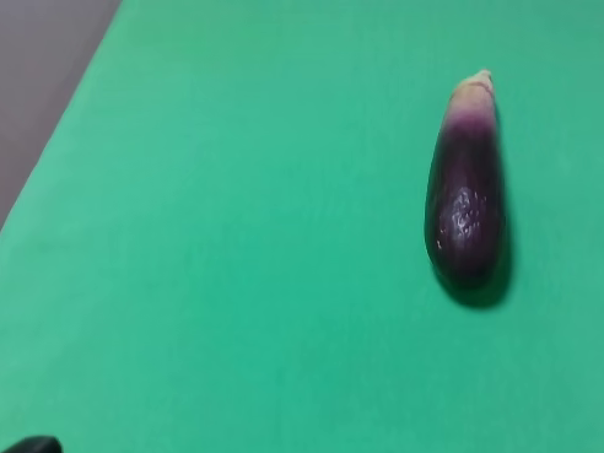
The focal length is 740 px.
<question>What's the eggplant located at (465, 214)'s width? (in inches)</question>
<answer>About 1.6 inches</answer>
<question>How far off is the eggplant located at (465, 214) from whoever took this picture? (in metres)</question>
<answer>About 0.389 metres</answer>
